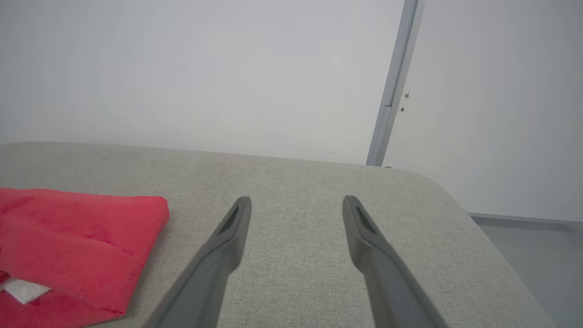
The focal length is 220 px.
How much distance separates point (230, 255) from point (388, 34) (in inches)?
23.98

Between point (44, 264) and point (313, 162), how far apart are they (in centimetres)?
39.6

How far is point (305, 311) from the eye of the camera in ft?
0.684

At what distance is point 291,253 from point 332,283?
54mm

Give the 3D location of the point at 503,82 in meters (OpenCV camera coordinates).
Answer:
(0.574, -0.220, 0.587)

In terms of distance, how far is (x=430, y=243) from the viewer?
0.961ft

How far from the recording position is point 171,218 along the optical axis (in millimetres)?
291

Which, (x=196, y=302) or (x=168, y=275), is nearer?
(x=196, y=302)

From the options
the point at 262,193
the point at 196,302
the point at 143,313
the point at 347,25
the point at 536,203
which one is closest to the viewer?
the point at 196,302

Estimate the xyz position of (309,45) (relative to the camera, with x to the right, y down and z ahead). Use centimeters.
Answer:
(4.5, -28.3, 53.7)

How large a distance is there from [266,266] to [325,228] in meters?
0.092

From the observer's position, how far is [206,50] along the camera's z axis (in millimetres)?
549

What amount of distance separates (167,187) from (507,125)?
2.915ft

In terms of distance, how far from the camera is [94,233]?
20.9 cm

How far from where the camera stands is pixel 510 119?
2.070ft

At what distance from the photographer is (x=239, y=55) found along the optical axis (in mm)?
551

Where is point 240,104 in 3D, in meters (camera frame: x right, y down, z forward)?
(-0.137, -0.160, 0.609)

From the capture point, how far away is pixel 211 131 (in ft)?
2.130

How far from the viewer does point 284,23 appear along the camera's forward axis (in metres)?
0.516

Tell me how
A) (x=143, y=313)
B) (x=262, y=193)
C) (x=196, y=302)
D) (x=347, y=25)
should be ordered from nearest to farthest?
1. (x=196, y=302)
2. (x=143, y=313)
3. (x=262, y=193)
4. (x=347, y=25)

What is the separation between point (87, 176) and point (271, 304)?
376mm

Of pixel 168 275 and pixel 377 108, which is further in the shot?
pixel 377 108

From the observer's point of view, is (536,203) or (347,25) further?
(536,203)
